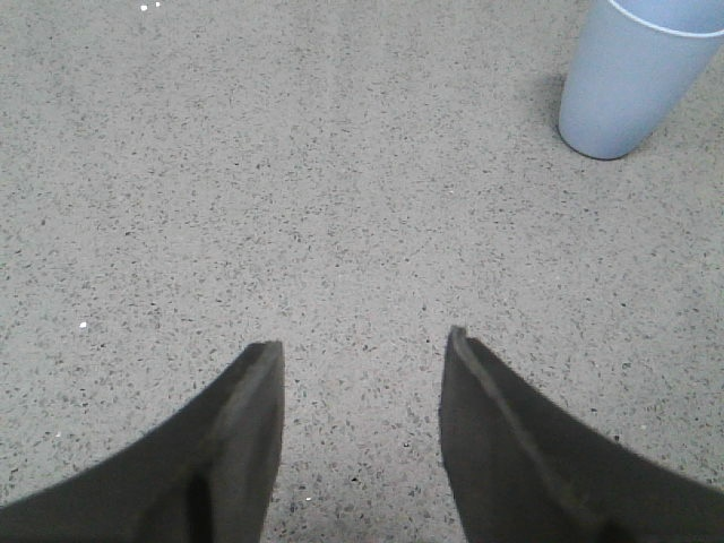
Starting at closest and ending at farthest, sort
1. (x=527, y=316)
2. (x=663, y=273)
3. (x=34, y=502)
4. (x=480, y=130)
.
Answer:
(x=34, y=502), (x=527, y=316), (x=663, y=273), (x=480, y=130)

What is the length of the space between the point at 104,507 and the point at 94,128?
1.171ft

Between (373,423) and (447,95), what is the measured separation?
0.255 metres

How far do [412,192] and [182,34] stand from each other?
23.1 cm

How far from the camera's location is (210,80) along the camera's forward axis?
0.406 meters

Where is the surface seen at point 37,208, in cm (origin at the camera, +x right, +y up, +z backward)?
(-19.0, 2.2, -32.6)

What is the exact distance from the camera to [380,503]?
0.803 feet

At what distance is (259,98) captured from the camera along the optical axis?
1.305 feet

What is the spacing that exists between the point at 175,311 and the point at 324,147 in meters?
0.148

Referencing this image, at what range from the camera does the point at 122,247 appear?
1.031ft

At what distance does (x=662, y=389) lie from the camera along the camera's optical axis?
0.940 ft

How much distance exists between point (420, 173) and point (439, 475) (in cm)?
18.9

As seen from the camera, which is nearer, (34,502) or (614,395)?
(34,502)

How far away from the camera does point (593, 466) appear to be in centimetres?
7.0

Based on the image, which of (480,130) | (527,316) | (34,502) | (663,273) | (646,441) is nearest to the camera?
(34,502)

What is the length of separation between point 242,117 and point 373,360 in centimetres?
20.0

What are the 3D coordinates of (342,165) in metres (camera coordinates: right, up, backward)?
(-0.014, 0.053, -0.364)

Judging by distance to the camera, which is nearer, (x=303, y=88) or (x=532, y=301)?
(x=532, y=301)

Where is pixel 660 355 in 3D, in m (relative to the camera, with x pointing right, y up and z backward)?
(0.158, -0.058, -0.298)

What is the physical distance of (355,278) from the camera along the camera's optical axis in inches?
12.32

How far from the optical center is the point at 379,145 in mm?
378

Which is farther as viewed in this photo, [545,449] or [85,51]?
[85,51]

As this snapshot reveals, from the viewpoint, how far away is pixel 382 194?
35.2 centimetres
